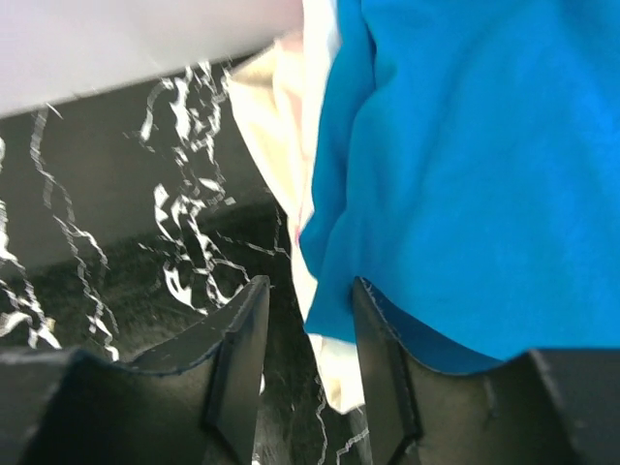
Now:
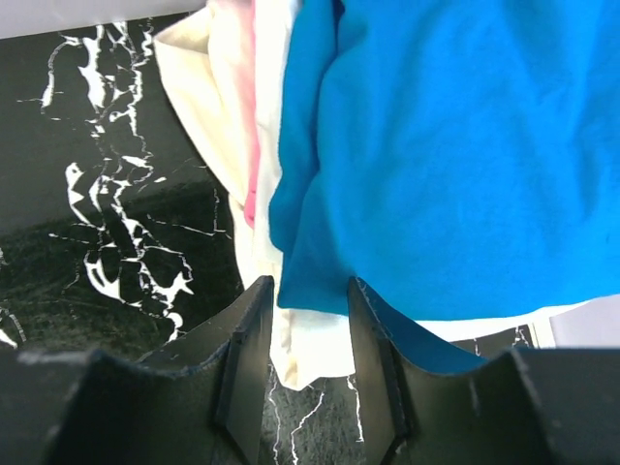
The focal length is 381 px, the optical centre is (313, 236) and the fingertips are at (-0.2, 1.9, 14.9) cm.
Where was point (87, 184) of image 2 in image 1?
[171, 204]
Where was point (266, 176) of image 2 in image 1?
[304, 209]
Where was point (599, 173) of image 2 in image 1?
out of view
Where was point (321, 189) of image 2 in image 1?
[345, 224]
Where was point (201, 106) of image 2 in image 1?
[267, 136]
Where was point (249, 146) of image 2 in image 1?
[303, 175]
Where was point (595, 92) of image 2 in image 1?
out of view
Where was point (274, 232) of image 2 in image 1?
[308, 261]
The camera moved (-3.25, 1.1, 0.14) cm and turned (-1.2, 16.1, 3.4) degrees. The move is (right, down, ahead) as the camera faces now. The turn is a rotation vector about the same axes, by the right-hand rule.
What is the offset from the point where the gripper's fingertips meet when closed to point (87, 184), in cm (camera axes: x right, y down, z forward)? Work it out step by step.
Same point in image 1: (171, 204)
Lens distortion: small
Without the rotation = (171, 204) rotated by (1.2, -16.1, -3.4) degrees = (28, 203)
Parallax in x = 28 − 87 = -59 px
Pixels from centre = 28 − 313 = -285 px
Depth = (focal length × move right − pixels from centre × move ahead) / parallax = (381 × (-3.25) − (-285) × 0.14) / (-59) = (-1238.25 − (-39.9)) / (-59) = -1198.35 / (-59) = 20.3 cm
Right of the camera ≈ -12.2 cm
Down from the camera ≈ -2.8 cm
From the fingertips = (right, down, depth) − fingertips = (-12.2, -2.8, 20.3) − (-0.2, 1.9, 14.9) = (-12.0, -4.7, 5.4) cm
If I closed now, would that point be between the fingertips? no
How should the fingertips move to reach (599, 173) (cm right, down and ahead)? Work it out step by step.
Same point in image 1: out of view, so can't triangulate
Depth ≈ 17.7 cm
Right of the camera ≈ 13.5 cm
Down from the camera ≈ -3.0 cm
From the fingertips = (right, down, depth) − fingertips = (13.5, -3.0, 17.7) − (-0.2, 1.9, 14.9) = (13.7, -4.9, 2.8) cm
If I closed now, would that point be between the fingertips? no
